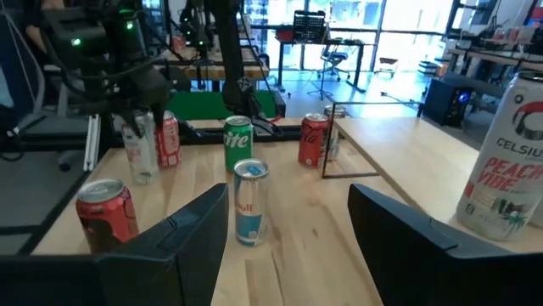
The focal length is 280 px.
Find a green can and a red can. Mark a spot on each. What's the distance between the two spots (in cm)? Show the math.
Green can: pixel (236, 136), depth ≈ 59.0 cm
Red can: pixel (311, 152), depth ≈ 65.7 cm
Offset in the image plane ≈ 17.4 cm
Depth offset = 65.7 - 59.0 = 6.7 cm
Straight-line distance = sqrt(offset in the image plane^2 + depth offset^2) = sqrt(17.4^2 + 6.7^2) = 18.6 cm
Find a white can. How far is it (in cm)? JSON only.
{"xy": [501, 199], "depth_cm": 25.4}
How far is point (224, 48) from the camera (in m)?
0.65
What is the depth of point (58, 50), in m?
0.36
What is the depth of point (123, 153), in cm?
70.6
